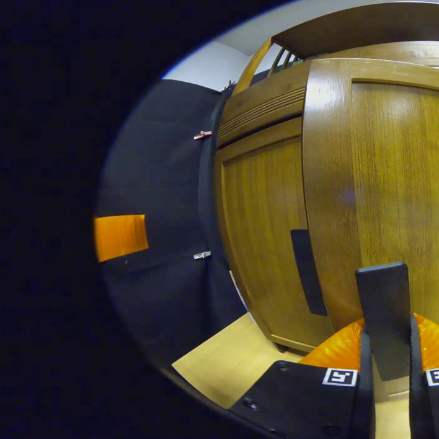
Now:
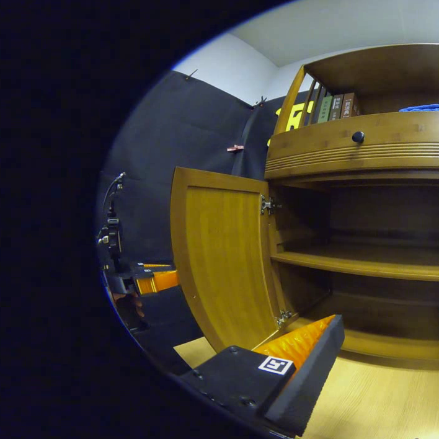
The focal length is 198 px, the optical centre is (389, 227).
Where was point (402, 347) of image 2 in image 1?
hidden
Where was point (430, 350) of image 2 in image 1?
hidden
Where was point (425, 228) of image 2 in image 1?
hidden
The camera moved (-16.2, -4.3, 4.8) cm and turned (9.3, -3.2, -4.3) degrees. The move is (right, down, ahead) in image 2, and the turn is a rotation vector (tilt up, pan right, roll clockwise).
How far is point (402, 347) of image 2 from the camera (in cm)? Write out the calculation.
Match in image 1: hidden, so can't triangulate
Depth ≈ 48.2 cm
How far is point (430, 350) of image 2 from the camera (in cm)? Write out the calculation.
Match in image 1: hidden, so can't triangulate
Depth ≈ 46.3 cm
